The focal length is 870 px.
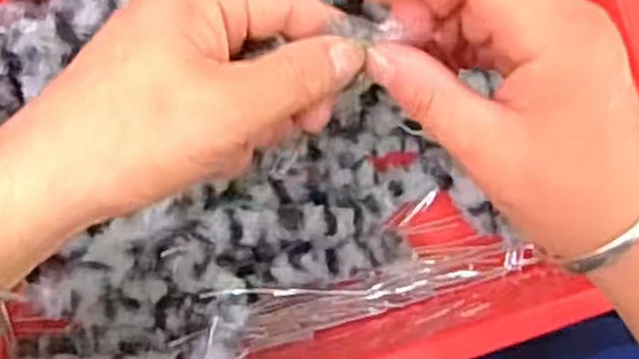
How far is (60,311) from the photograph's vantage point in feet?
1.349

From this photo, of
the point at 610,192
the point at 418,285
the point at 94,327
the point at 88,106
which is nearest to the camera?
the point at 88,106

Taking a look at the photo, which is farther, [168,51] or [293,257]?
[293,257]

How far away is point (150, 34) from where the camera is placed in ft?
0.923

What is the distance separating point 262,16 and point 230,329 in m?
0.181

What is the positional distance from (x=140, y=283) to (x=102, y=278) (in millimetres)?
36

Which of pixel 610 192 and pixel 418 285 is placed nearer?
pixel 610 192

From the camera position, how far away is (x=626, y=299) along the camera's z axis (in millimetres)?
322

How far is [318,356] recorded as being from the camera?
1.557ft

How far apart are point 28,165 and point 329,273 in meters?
0.224

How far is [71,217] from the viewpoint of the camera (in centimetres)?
27.7

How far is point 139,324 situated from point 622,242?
244 millimetres

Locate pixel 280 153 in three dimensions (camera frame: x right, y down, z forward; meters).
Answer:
(-0.021, -0.014, 0.460)

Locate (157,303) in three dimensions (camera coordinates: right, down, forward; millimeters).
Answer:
(-84, 64, 449)

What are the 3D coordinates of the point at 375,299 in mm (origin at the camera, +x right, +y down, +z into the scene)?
(30, 66, 484)

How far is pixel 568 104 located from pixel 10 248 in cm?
18.9

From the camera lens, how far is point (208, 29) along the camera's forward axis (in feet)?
0.957

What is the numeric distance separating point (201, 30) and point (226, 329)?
0.186 m

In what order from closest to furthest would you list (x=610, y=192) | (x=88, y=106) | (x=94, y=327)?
(x=88, y=106), (x=610, y=192), (x=94, y=327)

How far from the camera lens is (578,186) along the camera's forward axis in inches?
12.01

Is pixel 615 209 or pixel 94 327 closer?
pixel 615 209

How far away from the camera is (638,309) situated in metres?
0.322

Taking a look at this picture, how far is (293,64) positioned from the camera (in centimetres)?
29.6
